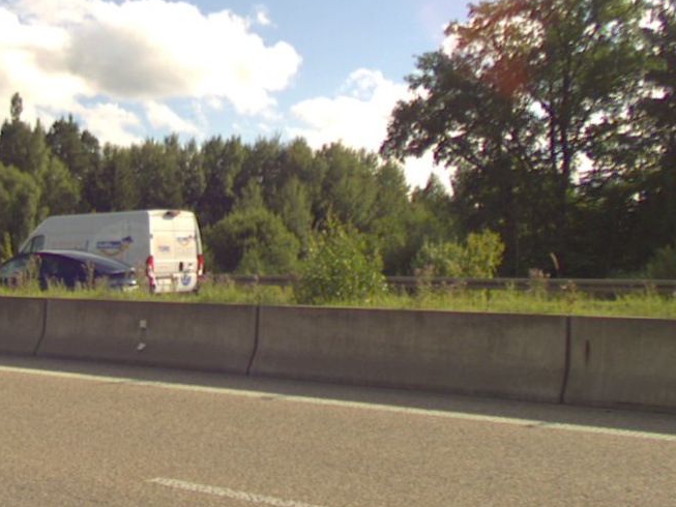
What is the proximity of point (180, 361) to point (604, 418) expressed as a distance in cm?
500

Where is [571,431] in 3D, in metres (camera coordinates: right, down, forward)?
(1.76, 1.36, 8.67)

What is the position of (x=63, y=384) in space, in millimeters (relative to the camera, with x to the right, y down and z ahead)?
(-3008, 1419, 11094)

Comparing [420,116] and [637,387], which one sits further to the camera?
[420,116]

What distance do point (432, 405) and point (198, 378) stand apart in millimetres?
2992

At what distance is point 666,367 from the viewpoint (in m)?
10.0

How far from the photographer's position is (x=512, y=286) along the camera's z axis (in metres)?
11.3

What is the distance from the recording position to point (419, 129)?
237 feet

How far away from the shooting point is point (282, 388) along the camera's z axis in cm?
1103

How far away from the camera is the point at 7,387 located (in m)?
10.8

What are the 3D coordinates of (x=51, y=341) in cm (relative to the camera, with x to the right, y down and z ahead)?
(-389, 118, 1364)

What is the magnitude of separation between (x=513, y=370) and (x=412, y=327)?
115 cm

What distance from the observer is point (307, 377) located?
11550mm

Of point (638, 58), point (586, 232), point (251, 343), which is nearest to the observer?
point (251, 343)

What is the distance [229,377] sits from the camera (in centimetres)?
1196

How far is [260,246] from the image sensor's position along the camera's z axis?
874 inches

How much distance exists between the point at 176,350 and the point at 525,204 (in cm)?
6086

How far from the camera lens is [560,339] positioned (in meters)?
10.5

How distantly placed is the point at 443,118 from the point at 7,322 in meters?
66.1

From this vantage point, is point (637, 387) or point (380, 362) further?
point (380, 362)

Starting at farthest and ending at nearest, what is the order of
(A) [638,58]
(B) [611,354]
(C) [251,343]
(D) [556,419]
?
(A) [638,58], (C) [251,343], (B) [611,354], (D) [556,419]

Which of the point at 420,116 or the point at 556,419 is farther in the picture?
the point at 420,116

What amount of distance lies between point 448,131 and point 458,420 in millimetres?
64939
